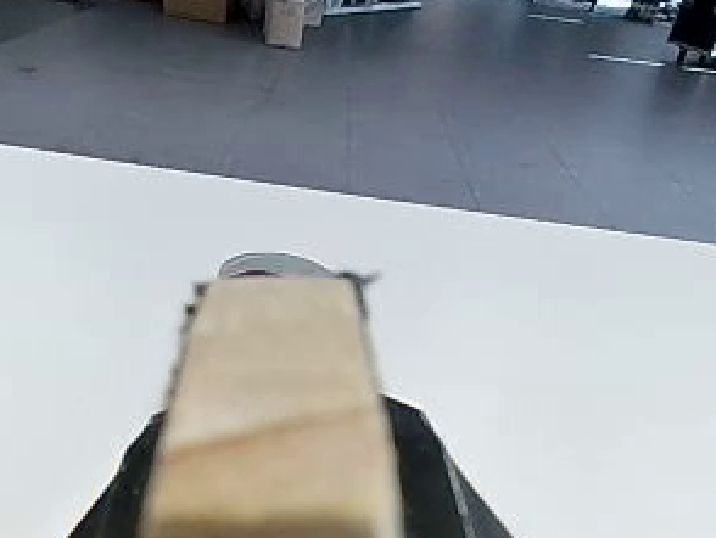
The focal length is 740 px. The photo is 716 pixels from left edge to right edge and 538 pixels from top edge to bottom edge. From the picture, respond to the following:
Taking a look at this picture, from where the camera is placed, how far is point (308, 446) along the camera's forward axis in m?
0.07

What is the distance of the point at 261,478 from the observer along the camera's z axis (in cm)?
6.5

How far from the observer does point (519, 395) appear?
0.919 feet

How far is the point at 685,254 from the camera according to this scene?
0.43 m

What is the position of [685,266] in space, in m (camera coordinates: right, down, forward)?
(0.174, 0.001, 0.417)

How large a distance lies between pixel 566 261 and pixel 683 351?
3.40 inches

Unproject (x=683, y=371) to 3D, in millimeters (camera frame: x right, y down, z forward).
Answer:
(133, 43, 314)

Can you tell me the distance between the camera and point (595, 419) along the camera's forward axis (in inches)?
10.73

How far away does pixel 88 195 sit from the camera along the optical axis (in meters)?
0.39

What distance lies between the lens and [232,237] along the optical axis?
37.0 centimetres

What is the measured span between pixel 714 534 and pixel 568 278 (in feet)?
0.57

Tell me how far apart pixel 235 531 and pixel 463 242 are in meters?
0.35

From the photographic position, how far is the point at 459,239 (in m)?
0.41

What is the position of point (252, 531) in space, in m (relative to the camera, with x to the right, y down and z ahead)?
(-0.009, 0.023, 0.063)

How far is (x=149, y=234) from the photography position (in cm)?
35.6
